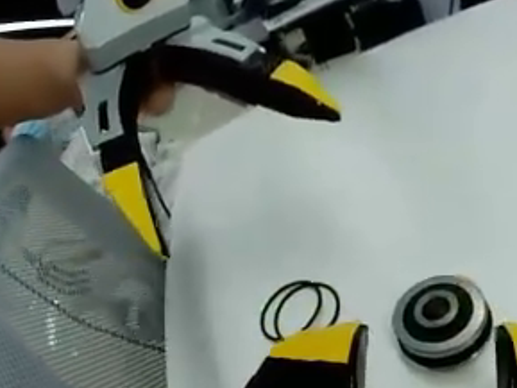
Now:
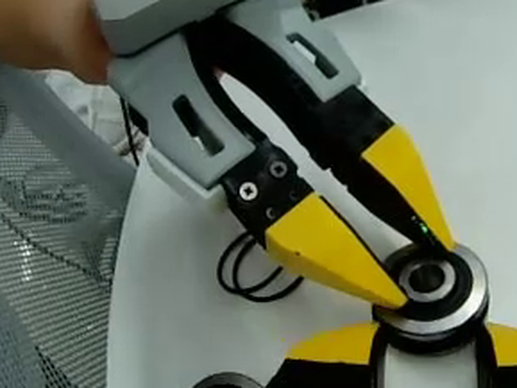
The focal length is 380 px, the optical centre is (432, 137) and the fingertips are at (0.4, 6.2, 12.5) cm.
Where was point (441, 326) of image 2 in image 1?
[449, 345]
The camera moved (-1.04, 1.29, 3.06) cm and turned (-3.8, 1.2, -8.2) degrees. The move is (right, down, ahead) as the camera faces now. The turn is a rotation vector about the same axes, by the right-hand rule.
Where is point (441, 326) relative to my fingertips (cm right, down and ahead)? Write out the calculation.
Match in image 1: (449, 345)
Lens distortion: too large to triangulate
Estimated depth: about 11.3 cm
Right of the camera: about 0.3 cm
Down from the camera: about 6.2 cm
From the fingertips = (right, down, depth) - fingertips = (0.3, 6.2, 11.3) - (0.4, 6.2, 12.5) = (-0.1, 0.0, -1.2) cm
Would closing now pinch that exact spot? yes
